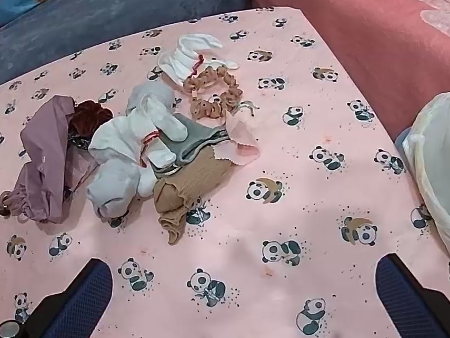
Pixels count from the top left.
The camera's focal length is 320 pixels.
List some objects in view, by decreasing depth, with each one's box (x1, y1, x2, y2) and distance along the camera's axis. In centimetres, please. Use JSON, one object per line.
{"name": "white cloth glove", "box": [157, 34, 238, 85], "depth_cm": 43.7}
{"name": "tan scrunchie", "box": [183, 66, 243, 120], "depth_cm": 38.7}
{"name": "green-gray cloth", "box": [154, 113, 228, 176], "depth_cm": 36.7}
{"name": "pink cloth", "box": [214, 107, 260, 165], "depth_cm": 33.3}
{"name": "tan scrunchie", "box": [153, 147, 234, 245], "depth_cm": 29.7}
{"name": "purple cloth", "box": [0, 95, 96, 223], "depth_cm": 29.3}

